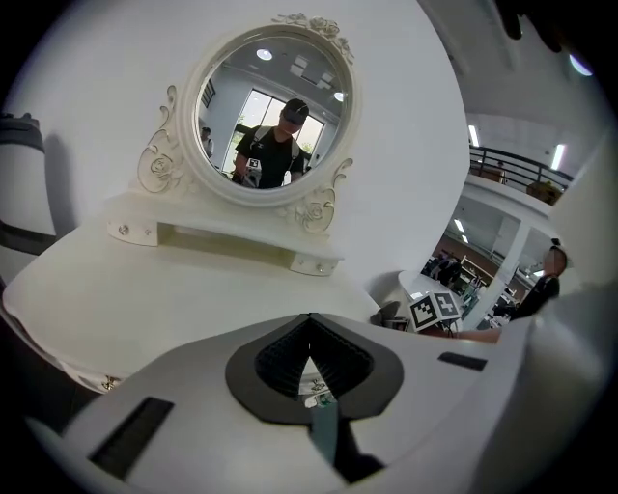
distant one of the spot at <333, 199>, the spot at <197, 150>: spot at <333, 199>
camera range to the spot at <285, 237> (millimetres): 449
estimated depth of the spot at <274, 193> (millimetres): 431
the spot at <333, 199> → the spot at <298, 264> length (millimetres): 268
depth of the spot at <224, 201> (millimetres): 390
